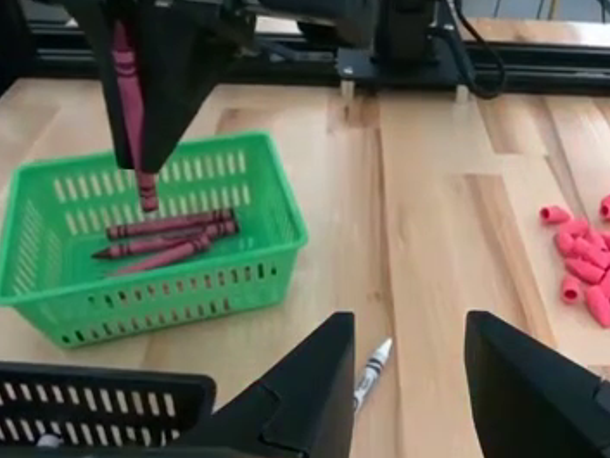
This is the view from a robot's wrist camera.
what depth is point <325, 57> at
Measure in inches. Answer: The z-distance from the camera to point <325, 57> is 21.3 in.
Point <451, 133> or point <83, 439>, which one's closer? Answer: In the depth comparison of point <83, 439> and point <451, 133>, the closer one is point <83, 439>.
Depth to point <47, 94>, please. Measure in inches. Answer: Measured from the camera, point <47, 94> is 20.7 in away.
